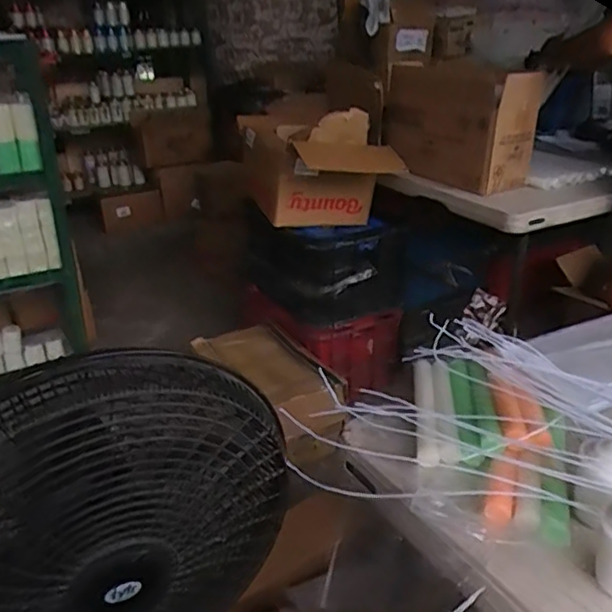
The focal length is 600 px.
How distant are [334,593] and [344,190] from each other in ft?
3.793

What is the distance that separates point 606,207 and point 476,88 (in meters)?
0.480

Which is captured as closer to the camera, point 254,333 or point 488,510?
point 488,510

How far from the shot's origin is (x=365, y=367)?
2.055 m

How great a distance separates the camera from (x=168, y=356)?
58.9 cm

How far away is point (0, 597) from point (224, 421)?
0.801 feet

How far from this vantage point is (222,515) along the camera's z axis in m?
0.623

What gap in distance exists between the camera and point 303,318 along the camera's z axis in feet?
6.618

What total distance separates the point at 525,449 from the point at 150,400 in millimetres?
363

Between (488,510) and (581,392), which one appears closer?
(488,510)

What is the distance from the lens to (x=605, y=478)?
0.528 metres

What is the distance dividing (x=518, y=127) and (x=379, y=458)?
1187 mm

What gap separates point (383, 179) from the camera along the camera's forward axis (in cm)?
185.1

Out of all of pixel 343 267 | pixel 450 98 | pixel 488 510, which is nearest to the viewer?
pixel 488 510

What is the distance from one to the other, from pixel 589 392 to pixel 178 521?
0.457 m

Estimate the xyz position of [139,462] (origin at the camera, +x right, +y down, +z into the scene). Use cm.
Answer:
(-15.1, 14.1, 54.4)

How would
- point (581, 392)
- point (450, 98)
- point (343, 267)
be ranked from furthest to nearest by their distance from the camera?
point (343, 267) → point (450, 98) → point (581, 392)

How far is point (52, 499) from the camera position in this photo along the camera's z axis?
1.664ft

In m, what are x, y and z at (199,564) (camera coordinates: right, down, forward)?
(-0.112, 0.272, 0.633)

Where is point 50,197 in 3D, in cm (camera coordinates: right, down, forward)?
(-79.7, -33.9, 187.8)

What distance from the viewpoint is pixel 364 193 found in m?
1.890

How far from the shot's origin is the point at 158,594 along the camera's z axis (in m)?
0.608

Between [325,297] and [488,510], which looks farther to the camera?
[325,297]
